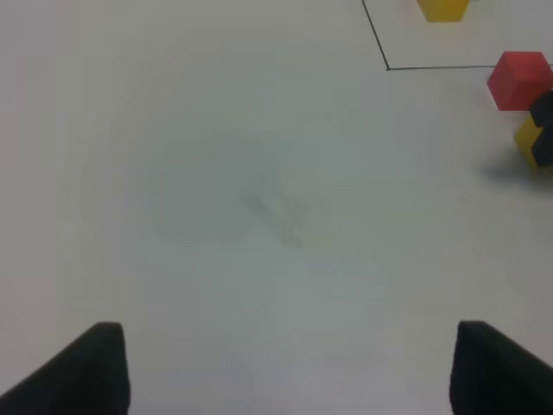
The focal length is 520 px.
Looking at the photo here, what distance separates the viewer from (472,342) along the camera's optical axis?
0.112 metres

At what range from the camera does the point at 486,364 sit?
10.6 cm

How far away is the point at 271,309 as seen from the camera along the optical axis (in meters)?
0.325

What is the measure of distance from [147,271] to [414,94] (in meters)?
0.271

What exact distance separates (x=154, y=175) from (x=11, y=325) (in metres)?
0.132

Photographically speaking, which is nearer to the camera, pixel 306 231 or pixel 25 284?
pixel 25 284

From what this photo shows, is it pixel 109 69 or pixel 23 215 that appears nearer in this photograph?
pixel 23 215

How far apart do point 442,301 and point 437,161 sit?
4.78 inches

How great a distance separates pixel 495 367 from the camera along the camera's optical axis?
0.102 meters

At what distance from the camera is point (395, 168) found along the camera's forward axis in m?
0.403

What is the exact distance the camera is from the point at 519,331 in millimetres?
335

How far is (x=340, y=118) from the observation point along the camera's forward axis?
16.83 inches

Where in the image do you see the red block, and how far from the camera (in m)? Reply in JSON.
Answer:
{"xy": [519, 79], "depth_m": 0.431}

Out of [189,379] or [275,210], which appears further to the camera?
[275,210]

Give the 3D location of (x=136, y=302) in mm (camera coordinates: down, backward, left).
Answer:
(55, -318, 88)

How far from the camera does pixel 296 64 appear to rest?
0.459 meters

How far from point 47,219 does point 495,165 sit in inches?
13.04

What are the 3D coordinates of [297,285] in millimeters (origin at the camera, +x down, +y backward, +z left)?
(48, -336, -11)
